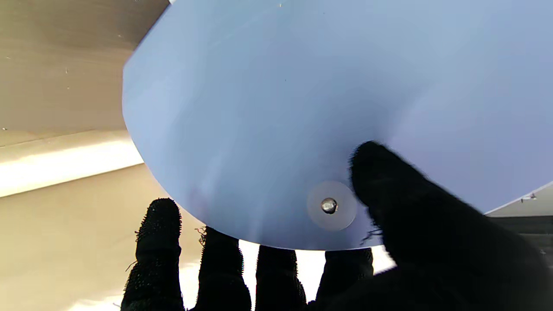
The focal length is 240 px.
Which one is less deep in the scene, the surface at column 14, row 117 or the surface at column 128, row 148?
The surface at column 14, row 117
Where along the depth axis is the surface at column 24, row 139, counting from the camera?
15 inches
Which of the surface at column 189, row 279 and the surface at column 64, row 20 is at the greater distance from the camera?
The surface at column 189, row 279
